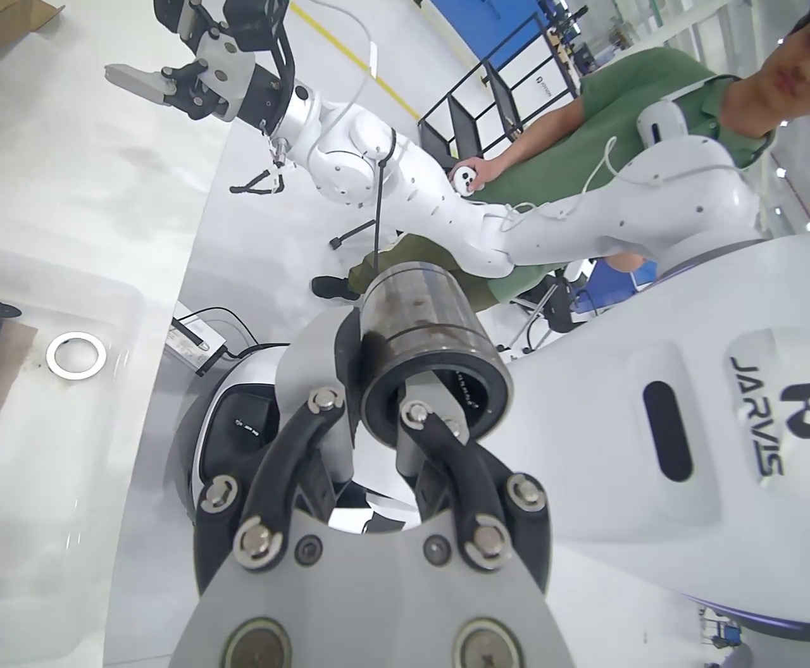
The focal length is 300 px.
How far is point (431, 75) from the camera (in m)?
3.036
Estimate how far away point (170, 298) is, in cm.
37.5
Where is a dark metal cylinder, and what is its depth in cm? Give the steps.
Pixel: (420, 323)
Edges: (362, 355), (497, 353)
Apparent size = √((497 - 362)² + (355 - 353)²) = 135 px
True size ≈ 5.0 cm
Depth = focal length × true size / apparent size = 300 × 5.0 / 135 = 11.1 cm
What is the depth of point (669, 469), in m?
0.206
